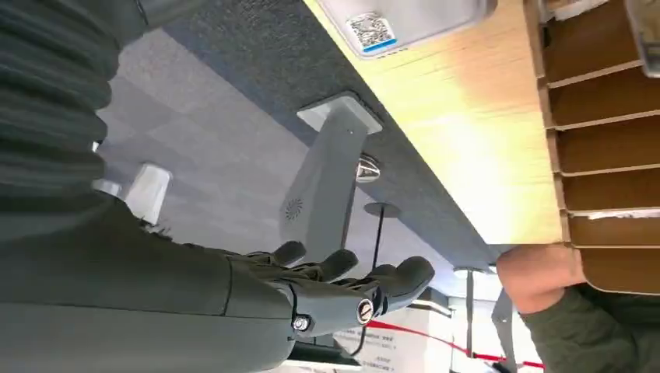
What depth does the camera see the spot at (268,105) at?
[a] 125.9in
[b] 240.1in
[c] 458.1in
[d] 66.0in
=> d
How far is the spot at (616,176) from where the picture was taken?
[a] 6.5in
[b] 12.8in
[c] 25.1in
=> a
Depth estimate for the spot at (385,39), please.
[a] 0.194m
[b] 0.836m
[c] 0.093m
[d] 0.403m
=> a
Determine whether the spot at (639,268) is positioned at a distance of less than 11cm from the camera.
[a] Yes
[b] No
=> b
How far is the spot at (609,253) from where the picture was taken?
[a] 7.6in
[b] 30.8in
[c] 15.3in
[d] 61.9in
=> a
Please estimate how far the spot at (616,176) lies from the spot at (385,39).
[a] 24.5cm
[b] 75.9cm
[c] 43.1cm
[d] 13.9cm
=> d
